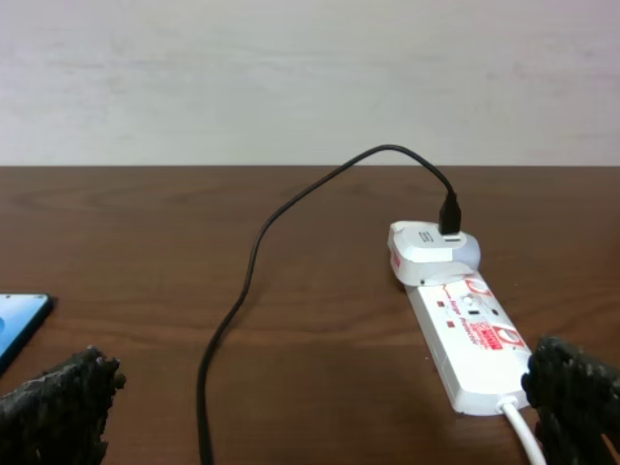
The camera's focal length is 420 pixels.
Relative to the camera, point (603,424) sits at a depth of 70 mm.
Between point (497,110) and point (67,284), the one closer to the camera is point (67,284).
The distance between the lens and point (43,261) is 407 mm.
